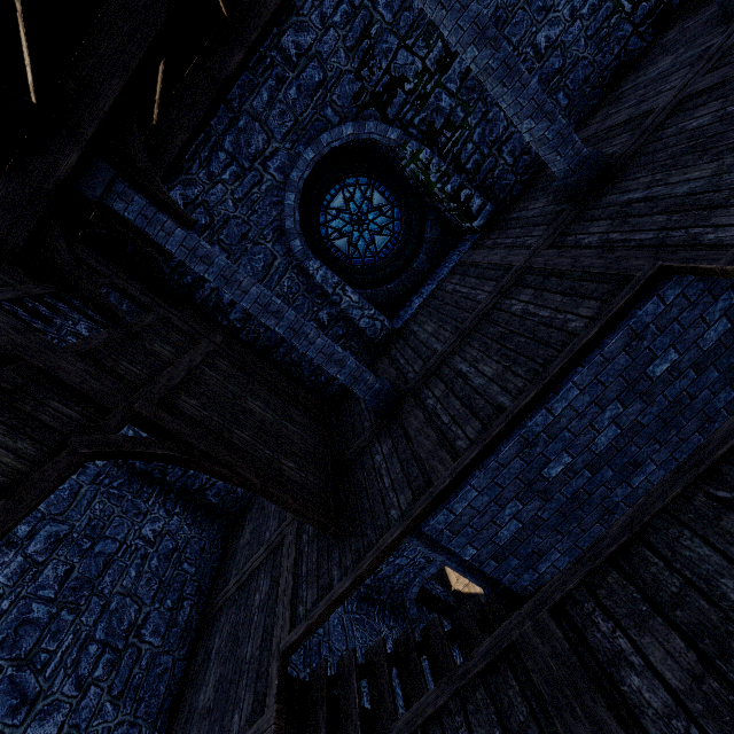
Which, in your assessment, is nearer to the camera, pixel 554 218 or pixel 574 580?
pixel 574 580

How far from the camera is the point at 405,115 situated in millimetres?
7395

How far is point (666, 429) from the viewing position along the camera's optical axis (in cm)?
406

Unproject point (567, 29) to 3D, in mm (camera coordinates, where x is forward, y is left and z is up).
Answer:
(7301, -3981, 6719)

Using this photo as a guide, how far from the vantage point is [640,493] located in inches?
169

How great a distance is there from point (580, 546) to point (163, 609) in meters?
7.21

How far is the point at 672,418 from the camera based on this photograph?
4020mm

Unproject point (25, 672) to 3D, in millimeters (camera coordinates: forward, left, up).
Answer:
(5004, 4652, -4167)

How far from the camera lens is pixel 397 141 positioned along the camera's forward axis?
24.4 ft

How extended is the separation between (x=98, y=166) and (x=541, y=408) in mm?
6061

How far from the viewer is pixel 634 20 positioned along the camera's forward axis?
291 inches

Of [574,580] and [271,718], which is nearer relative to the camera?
[574,580]

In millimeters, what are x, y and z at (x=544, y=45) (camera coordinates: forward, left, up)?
(7336, -3542, 6430)

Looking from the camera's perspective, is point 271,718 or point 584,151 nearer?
point 271,718

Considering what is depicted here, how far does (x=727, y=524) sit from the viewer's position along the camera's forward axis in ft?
6.63

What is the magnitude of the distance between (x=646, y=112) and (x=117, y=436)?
27.7 feet

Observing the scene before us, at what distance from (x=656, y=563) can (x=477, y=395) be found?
260cm

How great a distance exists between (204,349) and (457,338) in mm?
4320

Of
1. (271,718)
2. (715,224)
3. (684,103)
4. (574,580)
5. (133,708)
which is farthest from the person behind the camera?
(133,708)

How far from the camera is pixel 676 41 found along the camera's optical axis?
6.50 metres

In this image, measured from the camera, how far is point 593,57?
7.51 m

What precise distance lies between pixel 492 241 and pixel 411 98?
3.27m

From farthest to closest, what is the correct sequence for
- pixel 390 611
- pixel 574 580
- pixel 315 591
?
pixel 390 611 → pixel 315 591 → pixel 574 580
